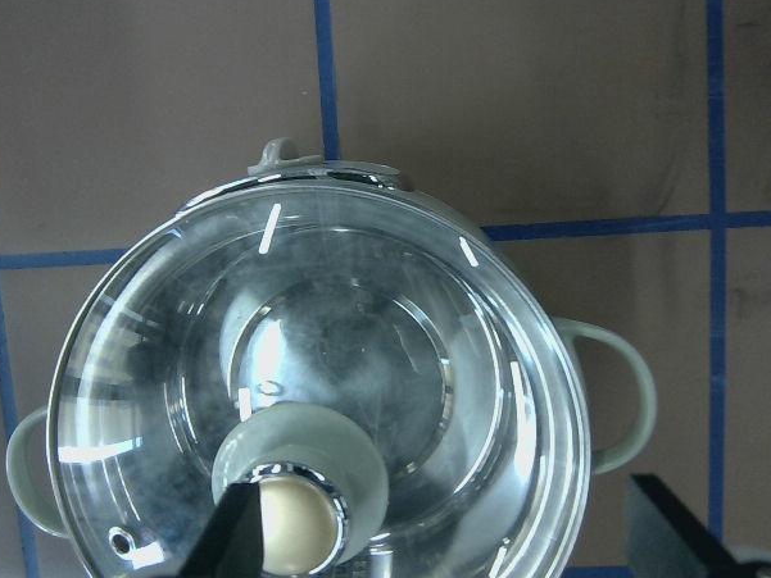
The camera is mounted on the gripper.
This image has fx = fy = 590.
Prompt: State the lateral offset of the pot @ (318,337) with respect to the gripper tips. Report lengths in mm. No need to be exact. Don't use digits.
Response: Fifty-seven millimetres left

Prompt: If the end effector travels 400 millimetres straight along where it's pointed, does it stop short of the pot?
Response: No

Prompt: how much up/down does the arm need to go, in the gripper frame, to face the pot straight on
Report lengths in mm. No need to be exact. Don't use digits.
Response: One millimetre up

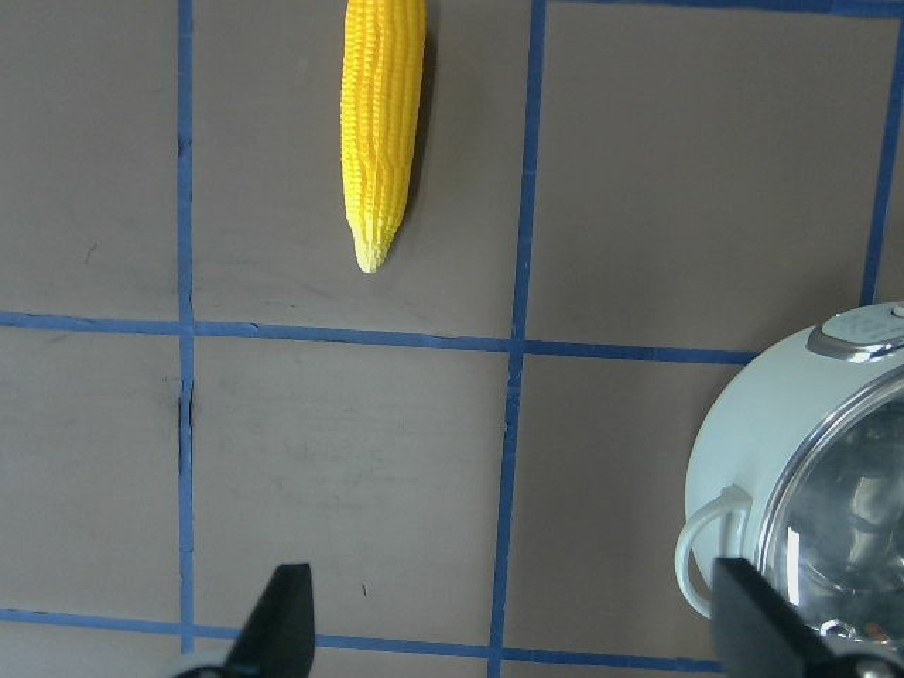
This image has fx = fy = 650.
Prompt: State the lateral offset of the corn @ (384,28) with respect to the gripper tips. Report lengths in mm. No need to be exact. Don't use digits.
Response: Fifty-six millimetres left

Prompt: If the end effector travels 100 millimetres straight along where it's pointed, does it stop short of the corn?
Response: Yes

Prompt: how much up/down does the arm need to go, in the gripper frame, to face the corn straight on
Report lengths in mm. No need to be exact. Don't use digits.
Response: Two hundred twenty-four millimetres up

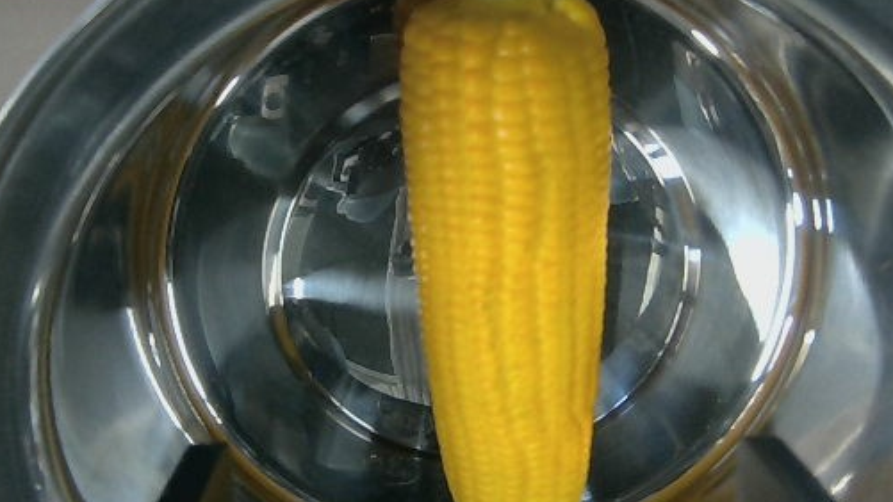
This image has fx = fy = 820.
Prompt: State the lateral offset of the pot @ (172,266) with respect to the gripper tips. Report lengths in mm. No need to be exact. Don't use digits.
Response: Eighty-two millimetres left

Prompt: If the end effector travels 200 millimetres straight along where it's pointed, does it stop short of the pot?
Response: No

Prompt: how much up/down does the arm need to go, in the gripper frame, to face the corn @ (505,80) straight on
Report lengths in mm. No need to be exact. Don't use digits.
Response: Seventy-three millimetres up

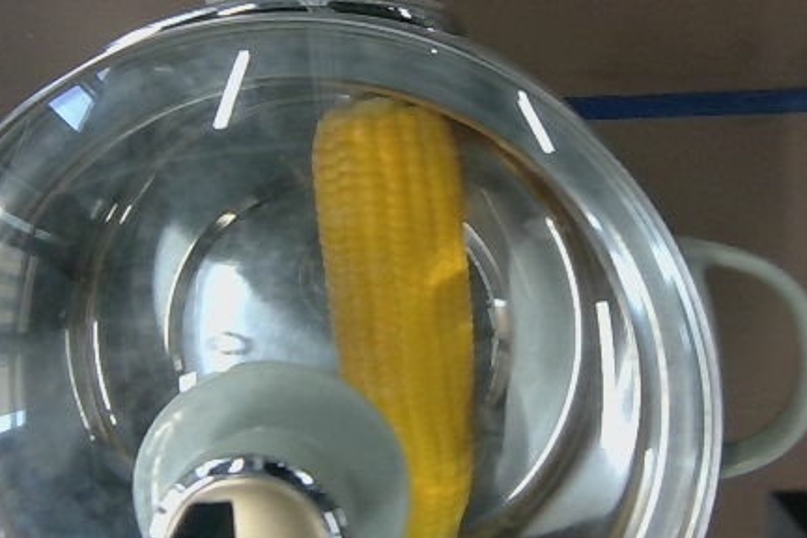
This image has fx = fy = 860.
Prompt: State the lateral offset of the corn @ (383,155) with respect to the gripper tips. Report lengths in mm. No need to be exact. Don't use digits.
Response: Twenty-seven millimetres left

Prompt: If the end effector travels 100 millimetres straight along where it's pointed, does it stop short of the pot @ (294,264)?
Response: Yes

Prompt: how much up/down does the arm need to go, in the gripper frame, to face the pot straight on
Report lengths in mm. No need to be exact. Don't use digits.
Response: Fifteen millimetres up

